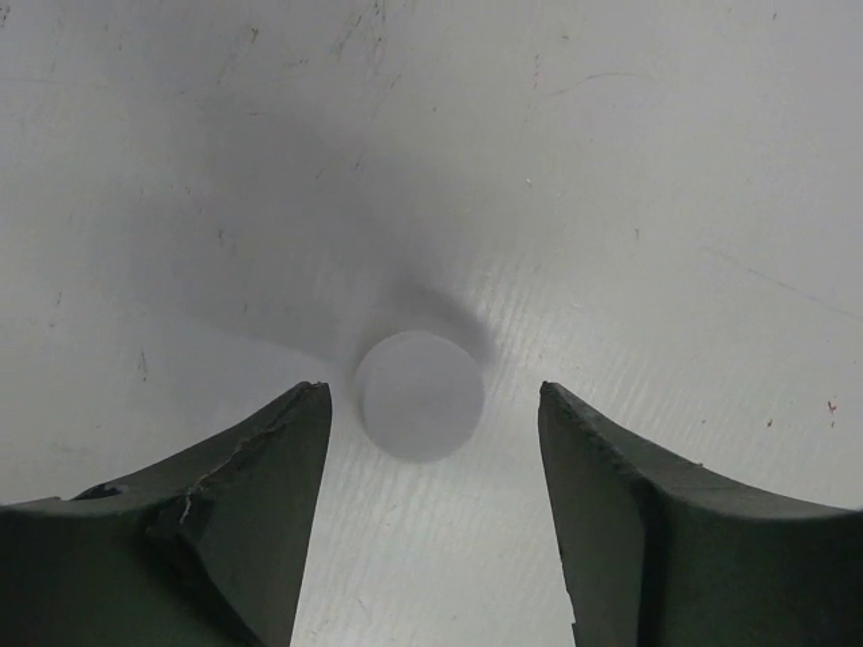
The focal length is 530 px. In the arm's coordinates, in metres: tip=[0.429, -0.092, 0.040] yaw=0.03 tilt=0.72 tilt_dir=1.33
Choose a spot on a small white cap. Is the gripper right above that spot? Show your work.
Small white cap: pixel (421, 390)
Going straight down, the gripper lands at: (417, 373)
Gap right in the image ~ 0.001 m
Gap up in the image ~ -0.006 m
Image right, in the arm's axes = (cos(yaw), sin(yaw)) = (cos(0.03), sin(0.03)) = (1.000, 0.030)
Image up, in the arm's axes = (-sin(yaw), cos(yaw)) = (-0.030, 1.000)
Move = gap right * image right + gap up * image up = 0.001 * (1.000, 0.030) + (-0.006) * (-0.030, 1.000) = (0.001, -0.006) m
Target = tip + move = (0.429, -0.092) + (0.001, -0.006) = (0.430, -0.098) m
Length of the move = sqrt(0.001**2 + (-0.006)**2) = 0.006 m
Lined up (within 0.02 m)? 0.006 < 0.02, so yes
